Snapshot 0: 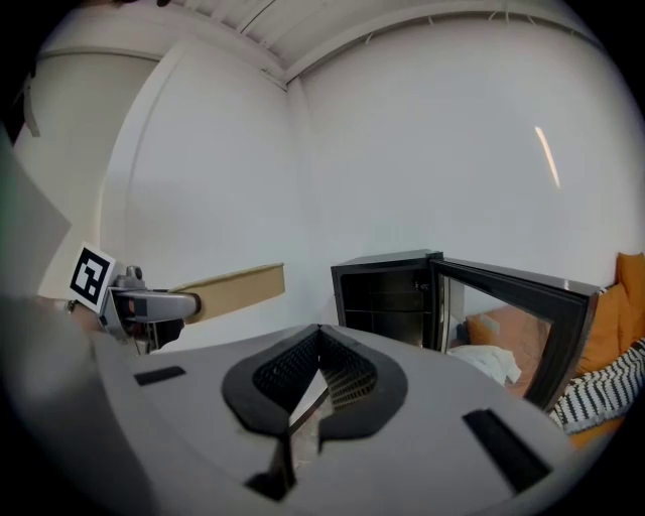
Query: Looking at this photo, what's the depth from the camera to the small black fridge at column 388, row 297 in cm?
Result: 72.4 cm.
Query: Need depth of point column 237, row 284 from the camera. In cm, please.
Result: 17.6 cm.
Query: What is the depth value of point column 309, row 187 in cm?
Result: 98.7 cm.
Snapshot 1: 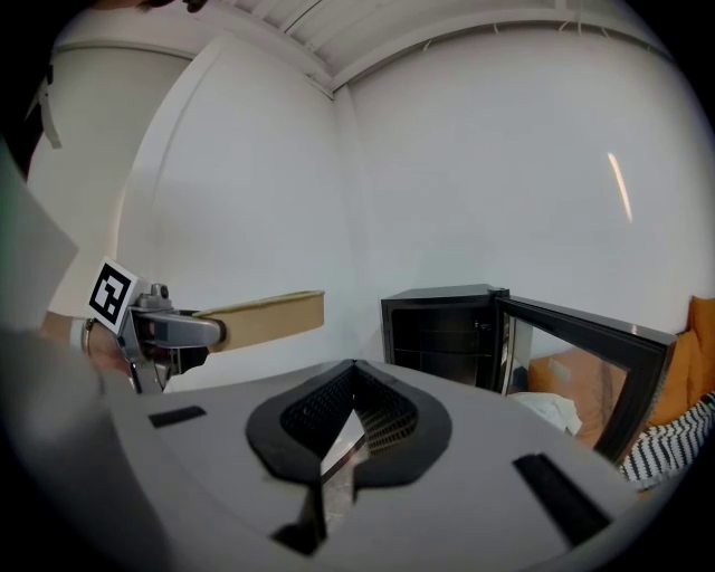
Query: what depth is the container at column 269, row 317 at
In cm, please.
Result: 17.3 cm.
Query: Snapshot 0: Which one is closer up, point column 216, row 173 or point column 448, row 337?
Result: Point column 448, row 337.
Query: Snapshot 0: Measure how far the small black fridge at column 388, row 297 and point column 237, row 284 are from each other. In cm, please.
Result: 72.9 cm.
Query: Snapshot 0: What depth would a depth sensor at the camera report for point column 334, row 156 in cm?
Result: 89.5 cm.
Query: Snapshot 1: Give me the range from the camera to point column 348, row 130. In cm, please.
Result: 98.0 cm.
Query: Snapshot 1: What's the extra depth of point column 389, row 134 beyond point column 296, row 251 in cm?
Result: 11.7 cm.
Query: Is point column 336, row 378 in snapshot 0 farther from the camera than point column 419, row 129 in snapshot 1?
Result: No.
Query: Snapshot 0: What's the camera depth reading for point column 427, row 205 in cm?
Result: 65.7 cm.
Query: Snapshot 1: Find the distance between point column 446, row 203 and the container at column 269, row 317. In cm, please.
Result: 87.3 cm.
